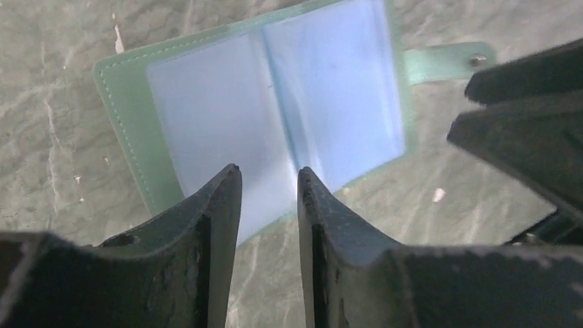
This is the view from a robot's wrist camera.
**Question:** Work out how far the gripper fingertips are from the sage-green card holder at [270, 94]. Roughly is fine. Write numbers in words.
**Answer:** five centimetres

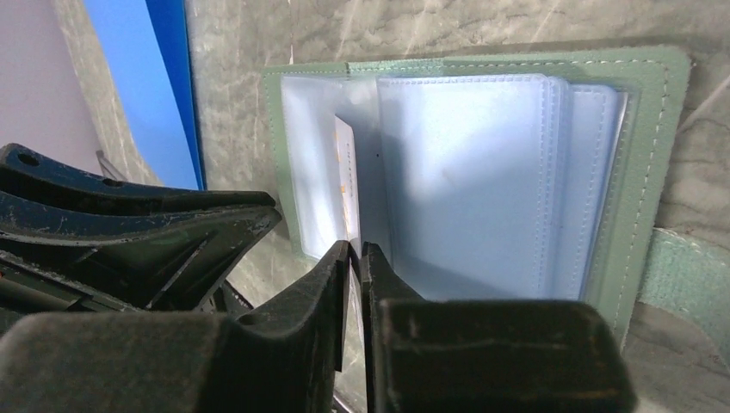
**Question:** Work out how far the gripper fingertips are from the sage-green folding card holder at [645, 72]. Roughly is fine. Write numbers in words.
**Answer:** eleven centimetres

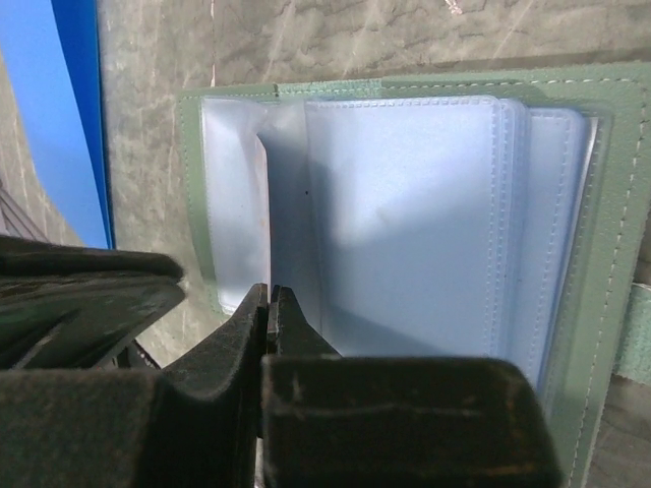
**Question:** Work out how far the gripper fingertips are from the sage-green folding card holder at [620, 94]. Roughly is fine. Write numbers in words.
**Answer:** eleven centimetres

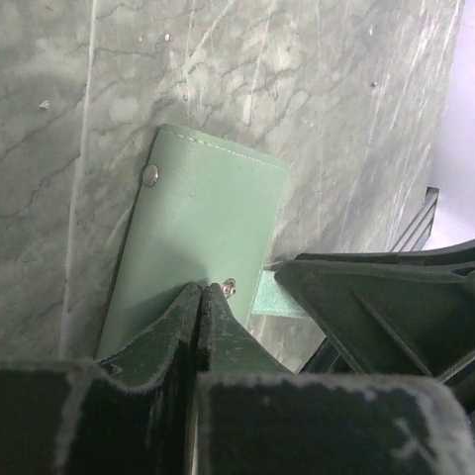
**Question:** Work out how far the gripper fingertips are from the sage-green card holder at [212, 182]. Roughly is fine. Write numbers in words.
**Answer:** four centimetres

